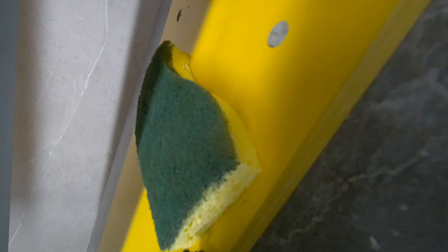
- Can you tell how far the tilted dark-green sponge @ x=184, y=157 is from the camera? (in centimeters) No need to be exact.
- ~9 cm
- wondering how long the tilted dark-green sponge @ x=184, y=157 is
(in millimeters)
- ~111 mm
